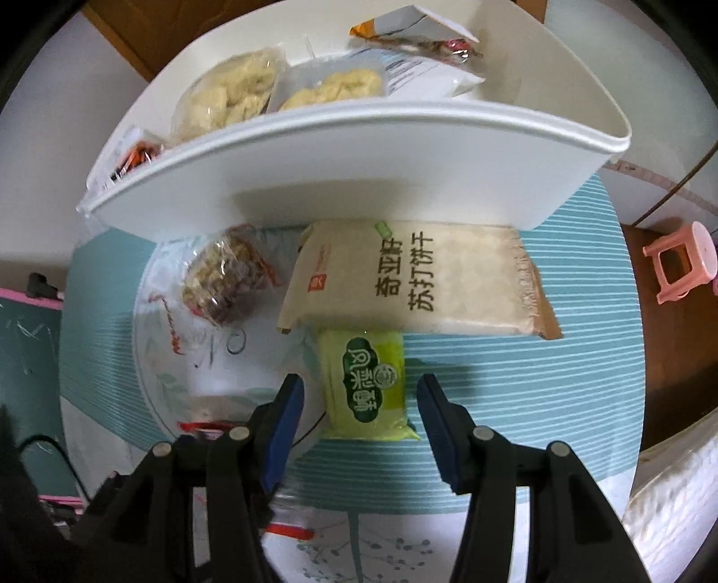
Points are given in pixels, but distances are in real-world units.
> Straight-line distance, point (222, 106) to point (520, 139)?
0.162 m
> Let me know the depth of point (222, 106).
0.118 m
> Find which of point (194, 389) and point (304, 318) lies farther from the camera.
point (194, 389)
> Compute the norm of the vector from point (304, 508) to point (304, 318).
0.108 m
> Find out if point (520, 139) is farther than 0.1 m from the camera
nope
